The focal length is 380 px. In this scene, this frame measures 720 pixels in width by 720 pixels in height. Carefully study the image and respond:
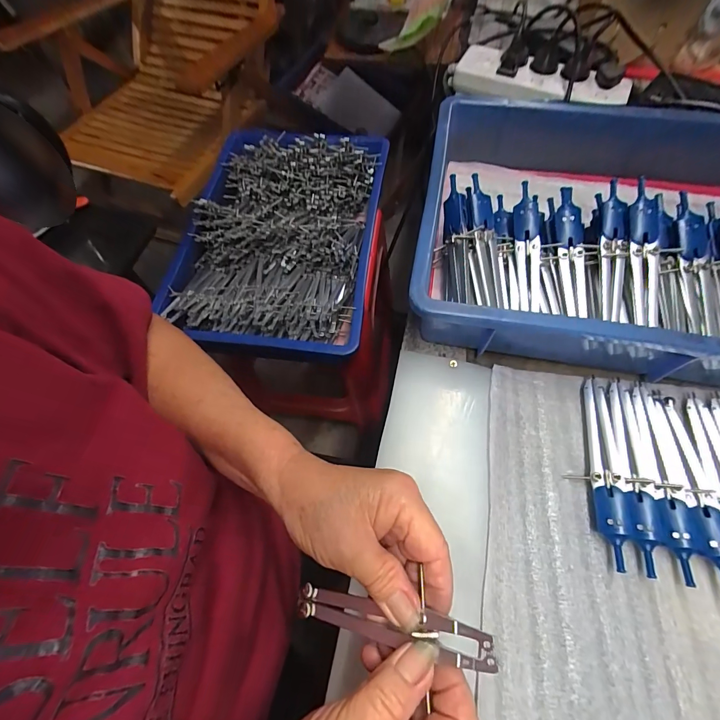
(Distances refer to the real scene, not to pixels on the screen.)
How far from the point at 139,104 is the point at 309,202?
3.392ft

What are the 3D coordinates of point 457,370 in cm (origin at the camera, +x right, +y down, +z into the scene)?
(8.8, 1.0, 34.1)

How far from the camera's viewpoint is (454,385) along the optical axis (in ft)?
1.09

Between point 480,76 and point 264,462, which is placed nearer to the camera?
point 264,462

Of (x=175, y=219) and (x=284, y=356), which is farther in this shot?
(x=175, y=219)

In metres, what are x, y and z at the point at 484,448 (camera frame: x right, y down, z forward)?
(0.102, 0.072, 0.310)

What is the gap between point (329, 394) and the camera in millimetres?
767

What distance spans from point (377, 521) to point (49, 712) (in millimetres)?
143

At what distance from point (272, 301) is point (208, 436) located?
11.91 inches

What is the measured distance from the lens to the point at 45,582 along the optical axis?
5.92 inches

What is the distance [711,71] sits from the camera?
0.54m

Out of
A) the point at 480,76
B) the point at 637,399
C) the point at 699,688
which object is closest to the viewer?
the point at 699,688

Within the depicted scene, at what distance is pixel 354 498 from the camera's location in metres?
0.20

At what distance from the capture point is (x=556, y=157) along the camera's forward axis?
451mm

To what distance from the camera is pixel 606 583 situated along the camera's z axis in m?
0.27

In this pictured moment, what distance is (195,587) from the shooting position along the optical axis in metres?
0.22

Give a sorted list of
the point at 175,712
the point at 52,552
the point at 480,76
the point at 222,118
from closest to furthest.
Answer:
the point at 52,552 < the point at 175,712 < the point at 480,76 < the point at 222,118

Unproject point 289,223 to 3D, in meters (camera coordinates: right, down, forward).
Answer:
(-0.103, -0.200, 0.553)

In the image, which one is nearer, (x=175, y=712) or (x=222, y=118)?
(x=175, y=712)

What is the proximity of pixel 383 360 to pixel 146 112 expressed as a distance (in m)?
1.19

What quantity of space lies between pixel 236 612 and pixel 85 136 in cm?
145.3

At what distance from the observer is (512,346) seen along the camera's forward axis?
33.4cm

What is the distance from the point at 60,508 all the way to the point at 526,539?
11.48 inches
